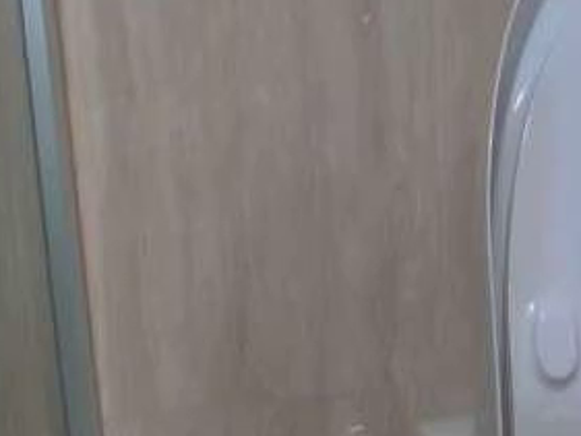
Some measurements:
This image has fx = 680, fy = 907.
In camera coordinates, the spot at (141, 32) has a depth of 32.4 in.
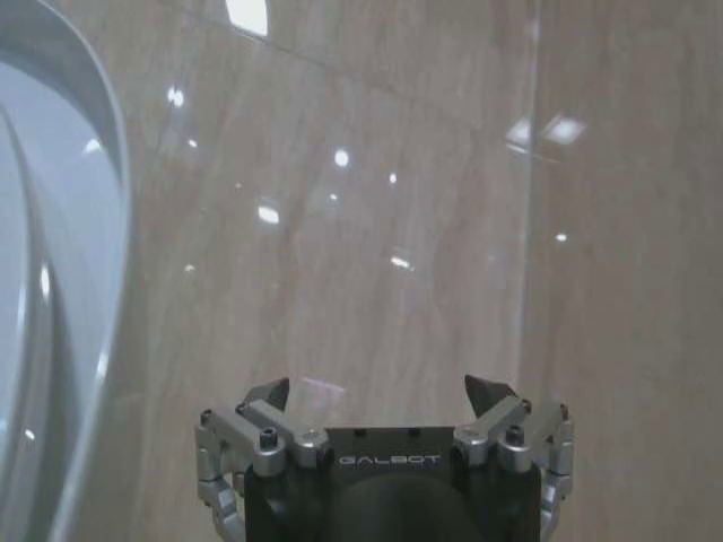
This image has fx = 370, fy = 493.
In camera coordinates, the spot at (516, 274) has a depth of 19.6 in.
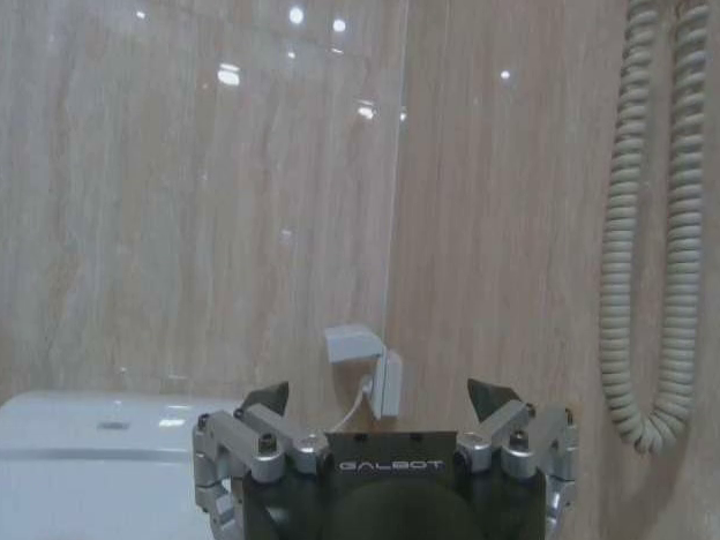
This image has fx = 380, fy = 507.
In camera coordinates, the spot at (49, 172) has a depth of 30.0 in.
